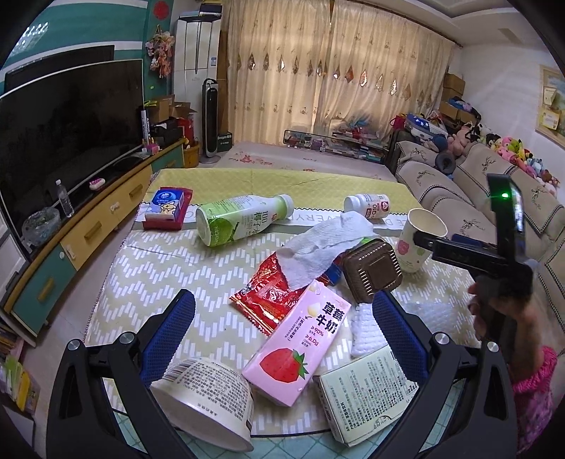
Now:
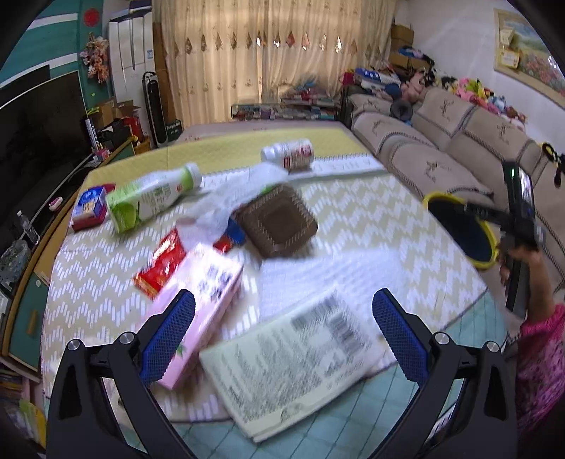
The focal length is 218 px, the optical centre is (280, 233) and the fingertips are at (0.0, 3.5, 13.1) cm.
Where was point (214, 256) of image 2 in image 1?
[329, 295]
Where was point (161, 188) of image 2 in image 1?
[261, 213]
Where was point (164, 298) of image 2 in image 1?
[287, 326]
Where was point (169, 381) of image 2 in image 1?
[287, 399]
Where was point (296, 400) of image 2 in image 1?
[385, 411]
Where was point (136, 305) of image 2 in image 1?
[233, 325]
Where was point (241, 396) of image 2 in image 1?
[349, 410]
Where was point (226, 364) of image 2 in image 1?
[342, 385]
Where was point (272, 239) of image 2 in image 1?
[370, 285]
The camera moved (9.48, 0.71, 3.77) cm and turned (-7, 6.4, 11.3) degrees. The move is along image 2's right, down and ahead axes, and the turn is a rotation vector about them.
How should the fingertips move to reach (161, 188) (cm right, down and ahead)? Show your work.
In image 1: (261, 213)
Lens distortion: too large to triangulate
Depth ≈ 26.9 cm
Right of the camera ≈ -16.8 cm
Down from the camera ≈ -6.4 cm
From the fingertips = (right, down, depth) - fingertips = (-16.8, -6.4, 26.9) - (0.0, 3.5, 13.1) = (-16.8, -9.9, 13.8) cm
If I closed now, would that point be between the fingertips? no
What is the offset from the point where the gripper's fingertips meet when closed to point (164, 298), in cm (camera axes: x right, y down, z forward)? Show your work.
In image 1: (287, 326)
Lens distortion: too large to triangulate
Depth ≈ 15.5 cm
Right of the camera ≈ -9.5 cm
Down from the camera ≈ 5.4 cm
From the fingertips = (right, down, depth) - fingertips = (-9.5, 5.4, 15.5) - (0.0, 3.5, 13.1) = (-9.5, 1.9, 2.4) cm
If I closed now, would that point be between the fingertips? no
